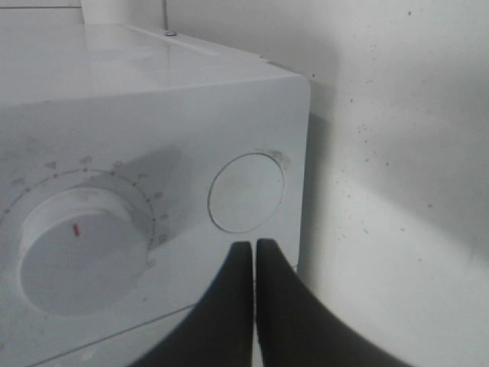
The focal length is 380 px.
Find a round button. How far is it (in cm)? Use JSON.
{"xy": [247, 190], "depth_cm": 15.4}
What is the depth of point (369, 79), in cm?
15.1
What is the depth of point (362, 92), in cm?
15.5
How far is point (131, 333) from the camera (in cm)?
15.3
